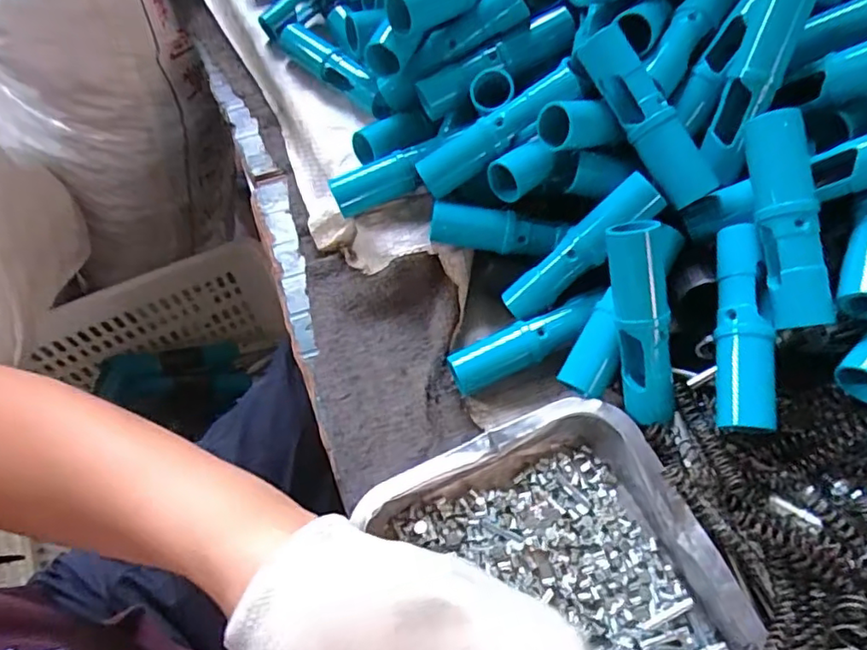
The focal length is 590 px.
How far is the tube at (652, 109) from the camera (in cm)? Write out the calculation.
Endpoints: (595, 33), (697, 199)
True size ~ 12.3 cm
Size in pixels = sqrt((697 - 595)**2 + (199 - 33)**2) = 195 px
Depth = focal length * true size / size in pixels = 590 * 12.3 / 195 = 37.2 cm
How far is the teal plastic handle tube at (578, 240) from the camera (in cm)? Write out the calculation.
Endpoints: (510, 313), (652, 186)
True size ~ 12.8 cm
Size in pixels = sqrt((652 - 510)**2 + (313 - 186)**2) = 191 px
Depth = focal length * true size / size in pixels = 590 * 12.8 / 191 = 39.5 cm
